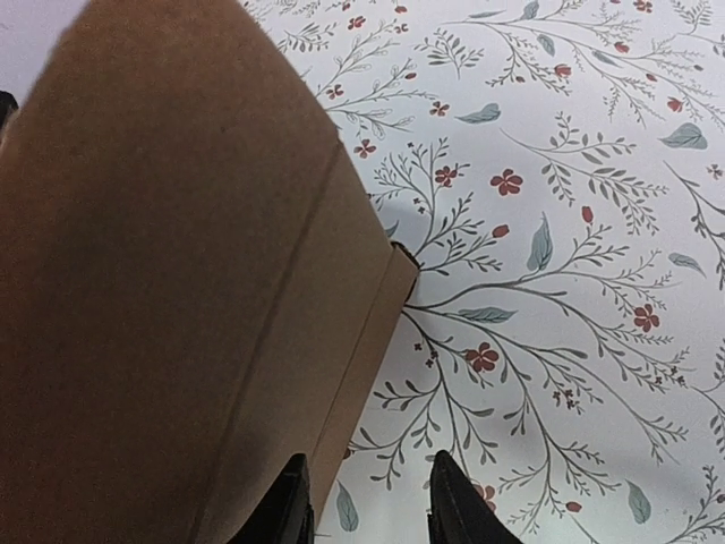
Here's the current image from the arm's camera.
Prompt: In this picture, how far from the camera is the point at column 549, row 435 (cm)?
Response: 16.1

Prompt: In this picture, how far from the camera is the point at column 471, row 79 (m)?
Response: 0.226

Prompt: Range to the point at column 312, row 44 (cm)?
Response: 29.2

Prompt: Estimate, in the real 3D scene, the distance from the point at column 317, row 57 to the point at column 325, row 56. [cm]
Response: 0.7

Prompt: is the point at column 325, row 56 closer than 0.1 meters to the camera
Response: no

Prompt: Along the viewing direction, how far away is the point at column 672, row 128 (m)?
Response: 0.170

